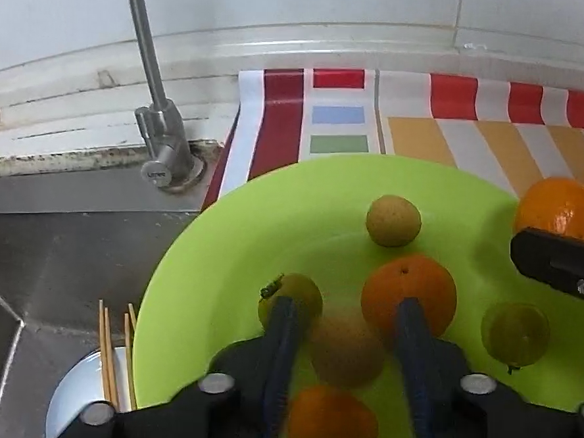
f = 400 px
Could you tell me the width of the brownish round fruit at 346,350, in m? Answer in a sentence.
The real width of the brownish round fruit at 346,350 is roughly 0.031 metres.
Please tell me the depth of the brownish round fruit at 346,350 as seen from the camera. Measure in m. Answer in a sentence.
The camera's distance to the brownish round fruit at 346,350 comes out to 0.157 metres.
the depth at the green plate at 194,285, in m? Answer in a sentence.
The z-distance from the camera to the green plate at 194,285 is 0.182 metres.
